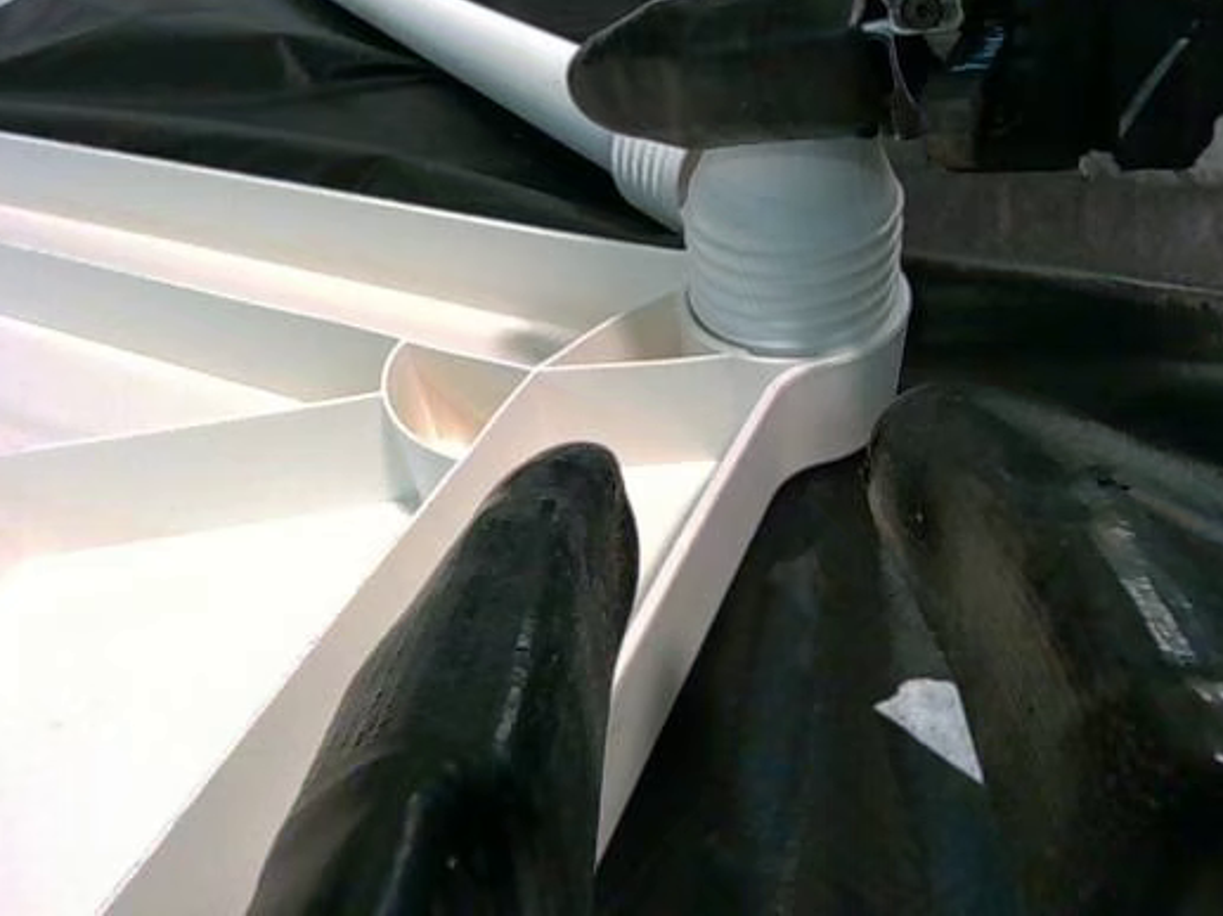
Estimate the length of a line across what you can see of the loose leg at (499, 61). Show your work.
Physical size ≈ 2.9 cm
Opposite edges: (480, 90), (525, 24)
Apparent size = √((525 - 480)² + (90 - 24)²) = 80 px
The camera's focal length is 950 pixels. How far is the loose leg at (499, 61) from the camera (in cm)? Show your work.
Distance from the camera = focal length × physical size / apparent size = 950 × 2.9 / 80 = 34.4 cm
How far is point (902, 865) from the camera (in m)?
0.148
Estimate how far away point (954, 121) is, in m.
0.146
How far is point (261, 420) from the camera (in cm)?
20.5
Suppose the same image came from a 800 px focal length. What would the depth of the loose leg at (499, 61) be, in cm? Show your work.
Distance from the camera = focal length × physical size / apparent size = 800 × 2.9 / 80 = 29.0 cm
